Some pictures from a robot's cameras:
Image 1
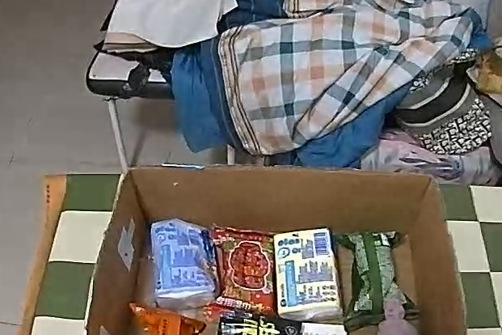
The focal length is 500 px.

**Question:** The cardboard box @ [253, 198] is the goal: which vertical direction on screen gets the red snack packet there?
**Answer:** up

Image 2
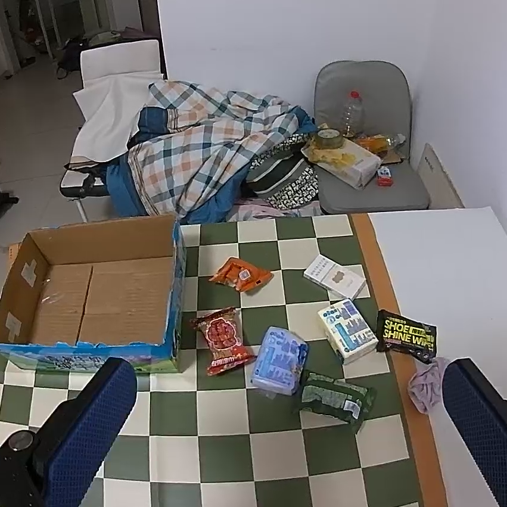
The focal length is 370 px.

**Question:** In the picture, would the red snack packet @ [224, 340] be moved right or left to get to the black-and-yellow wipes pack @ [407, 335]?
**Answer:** right

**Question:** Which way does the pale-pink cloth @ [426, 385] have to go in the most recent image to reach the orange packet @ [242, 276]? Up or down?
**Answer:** up

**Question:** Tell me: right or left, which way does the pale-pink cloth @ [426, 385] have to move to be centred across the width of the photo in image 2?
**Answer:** left

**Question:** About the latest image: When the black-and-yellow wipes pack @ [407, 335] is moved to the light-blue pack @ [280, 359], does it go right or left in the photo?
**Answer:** left

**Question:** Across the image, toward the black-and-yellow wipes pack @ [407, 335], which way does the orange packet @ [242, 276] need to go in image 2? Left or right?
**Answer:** right

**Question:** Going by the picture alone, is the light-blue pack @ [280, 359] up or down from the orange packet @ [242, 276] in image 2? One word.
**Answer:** down

